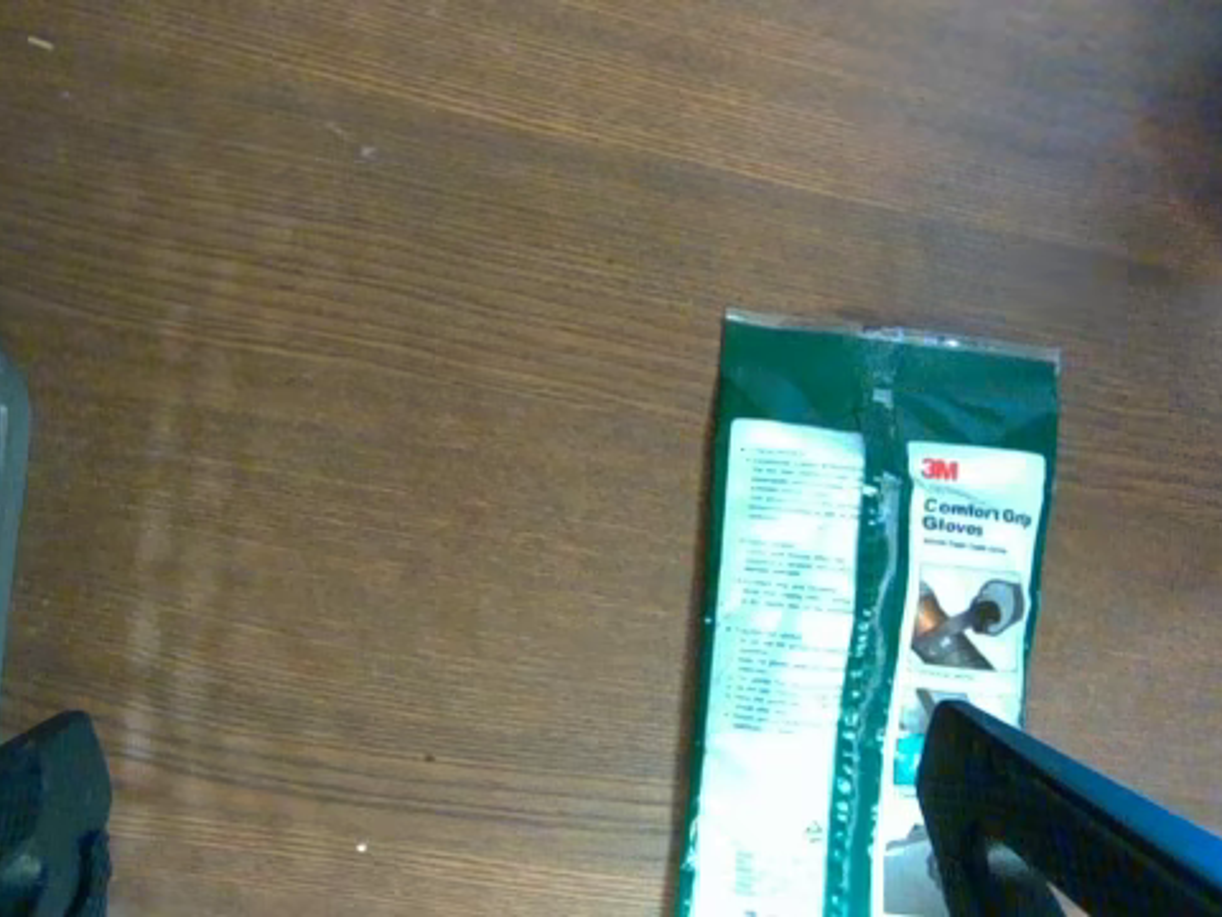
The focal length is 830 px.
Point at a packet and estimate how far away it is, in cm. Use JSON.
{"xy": [887, 429], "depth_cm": 32.8}
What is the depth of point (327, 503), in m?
0.315
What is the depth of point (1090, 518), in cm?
34.3
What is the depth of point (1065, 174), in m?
0.349
